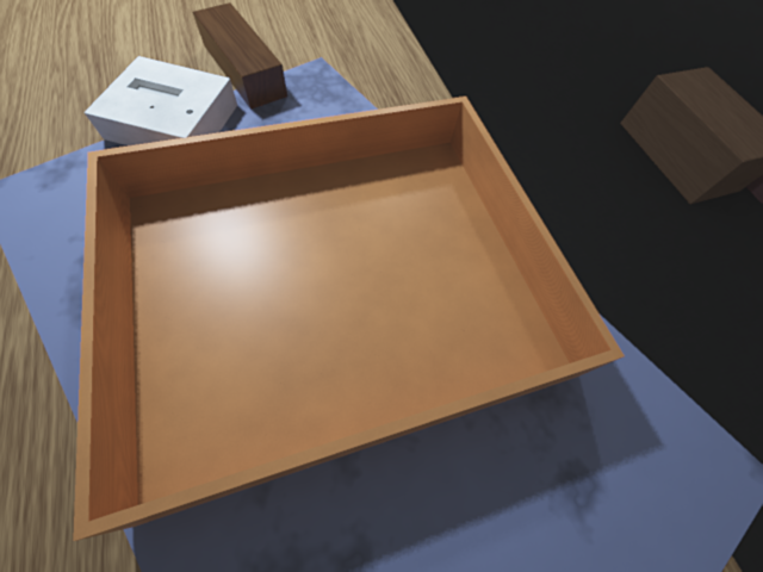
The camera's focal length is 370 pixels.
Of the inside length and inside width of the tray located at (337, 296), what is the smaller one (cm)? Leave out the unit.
23.0
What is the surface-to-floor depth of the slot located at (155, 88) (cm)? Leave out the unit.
0.7
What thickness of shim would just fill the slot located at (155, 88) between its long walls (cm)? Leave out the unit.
1.4
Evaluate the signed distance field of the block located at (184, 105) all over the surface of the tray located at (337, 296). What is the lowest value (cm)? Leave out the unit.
2.7
